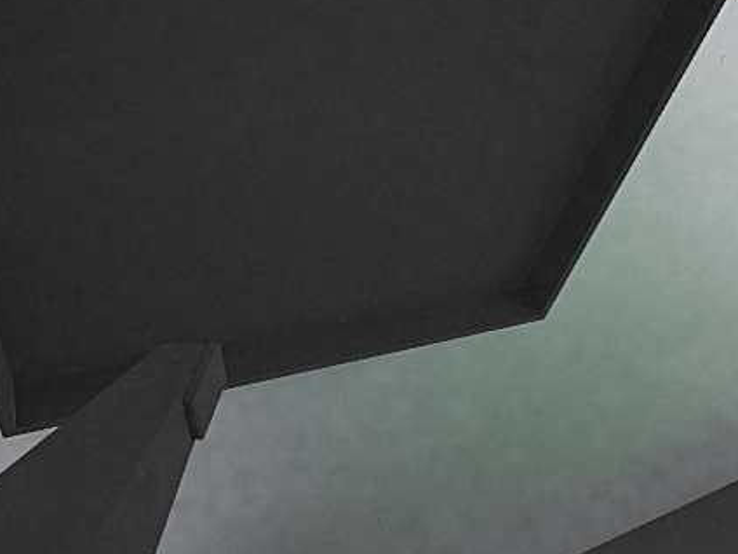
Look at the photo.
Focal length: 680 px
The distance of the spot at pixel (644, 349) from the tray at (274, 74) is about 14.9 inches.
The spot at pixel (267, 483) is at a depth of 16.2 inches.
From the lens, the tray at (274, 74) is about 7.9 inches away.
